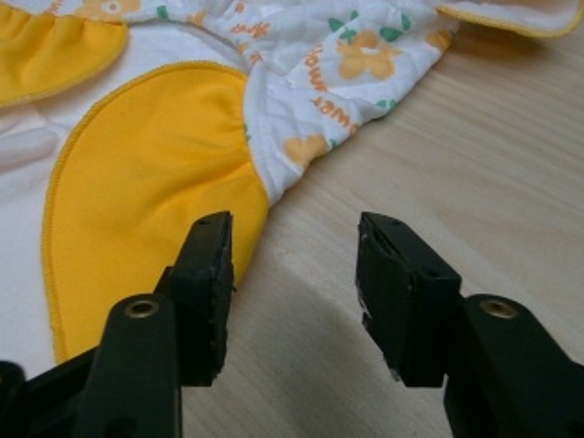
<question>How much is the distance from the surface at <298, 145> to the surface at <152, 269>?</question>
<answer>0.068 meters</answer>
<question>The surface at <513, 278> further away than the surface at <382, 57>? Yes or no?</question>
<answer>no</answer>
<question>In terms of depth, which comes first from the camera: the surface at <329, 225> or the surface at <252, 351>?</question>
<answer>the surface at <252, 351></answer>
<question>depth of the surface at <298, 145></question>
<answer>0.144 meters</answer>
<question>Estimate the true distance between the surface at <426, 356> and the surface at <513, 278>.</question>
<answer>0.082 meters</answer>
